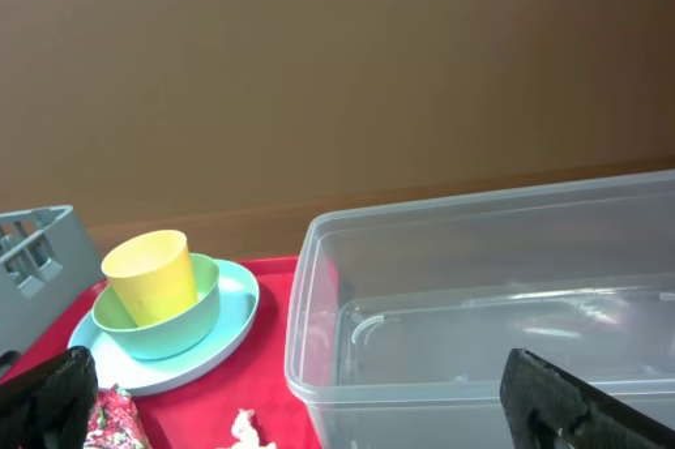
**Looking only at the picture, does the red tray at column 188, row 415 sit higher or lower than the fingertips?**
In the picture, the red tray at column 188, row 415 appears lower than the fingertips.

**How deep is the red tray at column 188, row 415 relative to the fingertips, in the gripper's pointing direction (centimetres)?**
Roughly 15.2 centimetres.

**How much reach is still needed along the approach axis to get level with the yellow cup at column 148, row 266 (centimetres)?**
23.0 centimetres.

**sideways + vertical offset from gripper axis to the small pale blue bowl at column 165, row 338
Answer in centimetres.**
Move the gripper 11.3 centimetres left and 17.1 centimetres down.

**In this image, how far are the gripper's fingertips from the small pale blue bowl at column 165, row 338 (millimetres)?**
About 289 millimetres straight-line.

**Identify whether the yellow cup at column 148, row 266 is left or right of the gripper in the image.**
My answer: left.

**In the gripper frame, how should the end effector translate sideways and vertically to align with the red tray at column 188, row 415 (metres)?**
The sideways and vertical offset from the gripper's axis to the red tray at column 188, row 415 is 0.084 metres left and 0.198 metres down.

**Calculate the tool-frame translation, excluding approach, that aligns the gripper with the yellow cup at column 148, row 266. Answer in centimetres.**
To line the gripper up with the yellow cup at column 148, row 266 in its own frame, it should move 12.8 centimetres left and 11.7 centimetres down.

